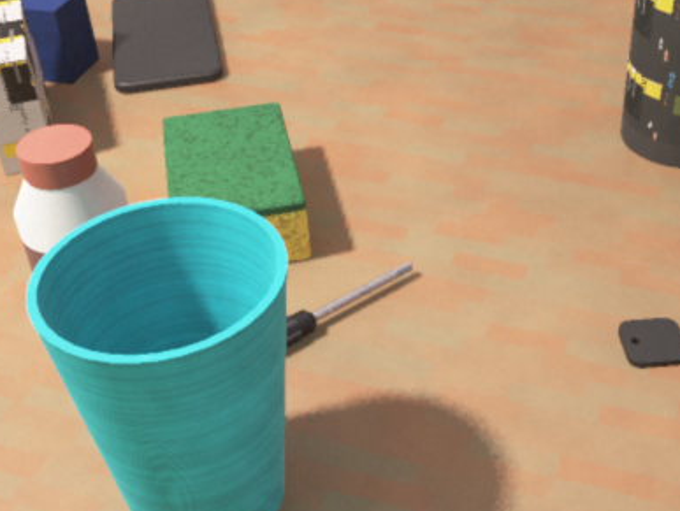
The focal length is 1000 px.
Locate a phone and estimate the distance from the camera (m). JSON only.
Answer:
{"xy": [164, 39], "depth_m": 0.696}

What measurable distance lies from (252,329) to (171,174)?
0.22 meters

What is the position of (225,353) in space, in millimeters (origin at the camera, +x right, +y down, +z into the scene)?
(-34, 30, 309)

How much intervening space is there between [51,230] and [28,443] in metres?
0.09

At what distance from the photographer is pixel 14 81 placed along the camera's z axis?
0.56 metres

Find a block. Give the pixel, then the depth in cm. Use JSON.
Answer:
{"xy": [60, 30], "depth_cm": 64.8}

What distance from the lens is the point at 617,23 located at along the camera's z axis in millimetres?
694

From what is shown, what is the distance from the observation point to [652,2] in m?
0.51

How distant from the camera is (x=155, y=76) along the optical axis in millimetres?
655

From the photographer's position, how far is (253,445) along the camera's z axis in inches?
13.70

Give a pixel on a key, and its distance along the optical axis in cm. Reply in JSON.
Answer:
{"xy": [668, 341], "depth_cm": 44.1}

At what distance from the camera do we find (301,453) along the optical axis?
1.356ft

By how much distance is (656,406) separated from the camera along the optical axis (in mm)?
417

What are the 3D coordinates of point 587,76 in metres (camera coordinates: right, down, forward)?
(0.160, -0.116, 0.638)

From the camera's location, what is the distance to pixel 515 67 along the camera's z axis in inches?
25.69

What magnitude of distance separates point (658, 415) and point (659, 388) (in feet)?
0.05
